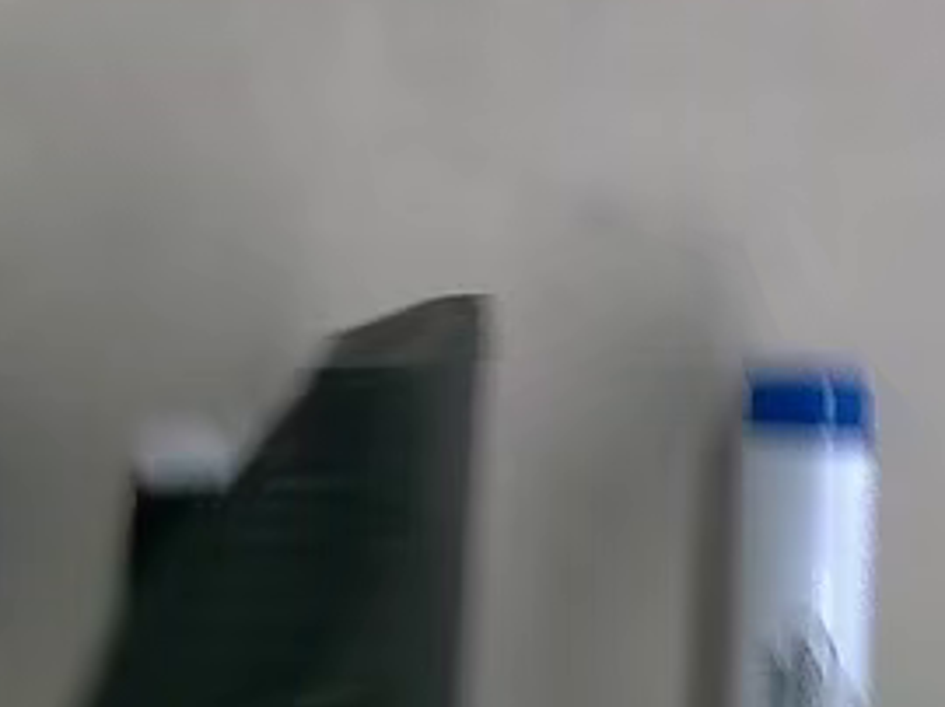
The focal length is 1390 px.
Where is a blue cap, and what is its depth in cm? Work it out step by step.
Position in the image: (827, 400)
Opposite edges: (747, 400), (869, 400)
Size in the image = 869 - 747 = 122 px
True size ~ 1.3 cm
Depth = focal length * true size / size in the image = 1390 * 1.3 / 122 = 14.8 cm
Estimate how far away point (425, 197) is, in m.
0.164
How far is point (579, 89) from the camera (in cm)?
16.5
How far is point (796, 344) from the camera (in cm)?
15.6
